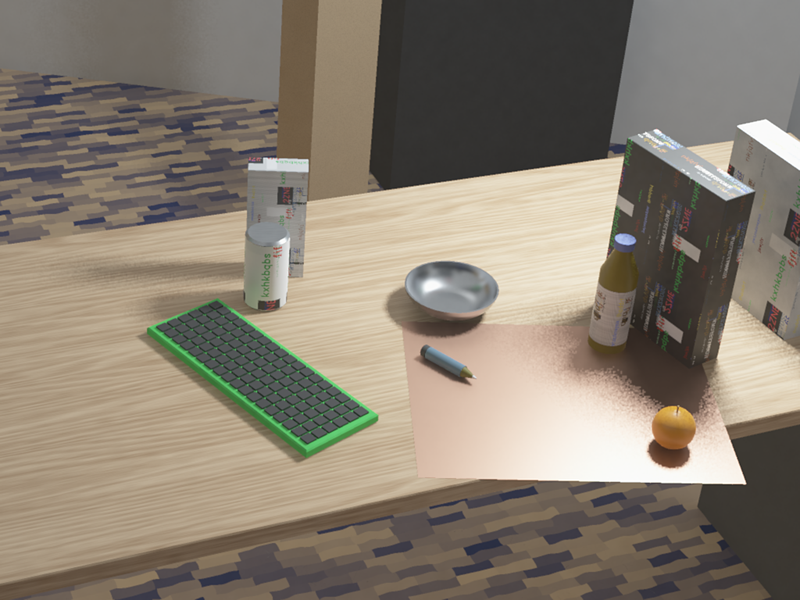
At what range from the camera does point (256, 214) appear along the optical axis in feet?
7.929

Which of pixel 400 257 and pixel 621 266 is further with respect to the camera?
pixel 400 257

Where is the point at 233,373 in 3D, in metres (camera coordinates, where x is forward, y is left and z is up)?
(2.242, 0.234, -0.102)

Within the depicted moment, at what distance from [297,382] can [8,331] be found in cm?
43.4

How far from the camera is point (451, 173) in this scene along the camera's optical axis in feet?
15.210

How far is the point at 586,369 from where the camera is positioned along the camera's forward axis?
2.341m

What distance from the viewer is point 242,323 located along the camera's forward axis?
234.1 centimetres

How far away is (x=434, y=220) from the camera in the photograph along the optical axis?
8.725 feet

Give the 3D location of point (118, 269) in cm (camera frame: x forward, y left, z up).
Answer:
(246.6, 43.5, 4.8)

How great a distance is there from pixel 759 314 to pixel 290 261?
732mm

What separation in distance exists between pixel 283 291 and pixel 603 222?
0.611m

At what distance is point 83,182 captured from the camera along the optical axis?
14.878 ft

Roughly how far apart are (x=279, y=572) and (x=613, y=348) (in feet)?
3.886

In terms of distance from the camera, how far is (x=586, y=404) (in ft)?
7.447

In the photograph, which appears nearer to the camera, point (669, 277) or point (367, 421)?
point (367, 421)

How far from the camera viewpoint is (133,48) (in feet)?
16.376

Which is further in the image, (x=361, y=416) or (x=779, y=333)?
(x=779, y=333)
